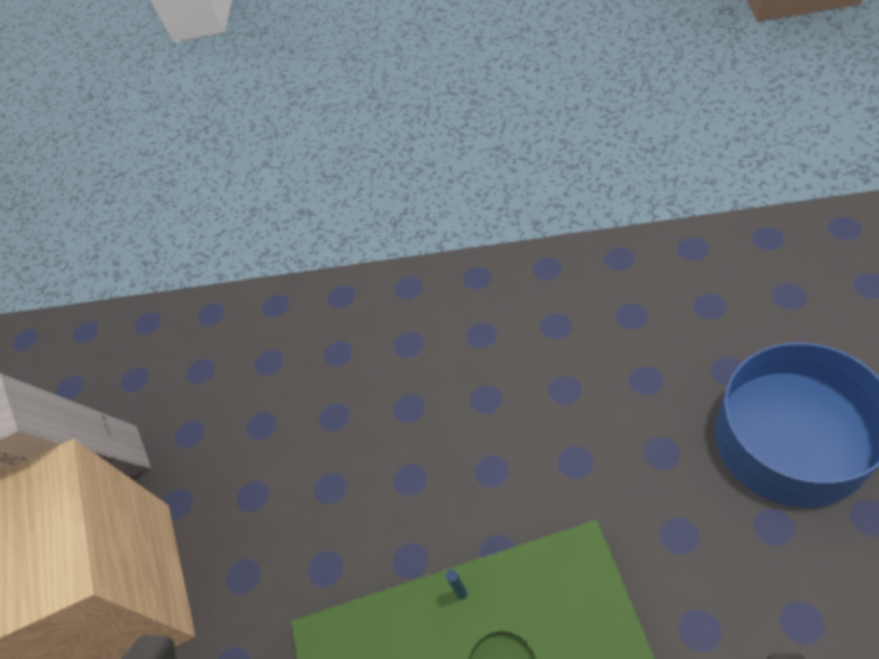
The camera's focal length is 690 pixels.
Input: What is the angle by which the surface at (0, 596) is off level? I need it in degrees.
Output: roughly 0 degrees
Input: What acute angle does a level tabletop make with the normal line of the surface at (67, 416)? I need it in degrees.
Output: roughly 0 degrees
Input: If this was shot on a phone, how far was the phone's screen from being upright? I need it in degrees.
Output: roughly 53 degrees
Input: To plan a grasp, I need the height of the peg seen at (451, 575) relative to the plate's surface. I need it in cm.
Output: roughly 2.9 cm
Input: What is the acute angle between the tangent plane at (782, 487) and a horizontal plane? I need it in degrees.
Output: roughly 90 degrees
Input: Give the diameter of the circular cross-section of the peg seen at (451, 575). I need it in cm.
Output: roughly 0.5 cm
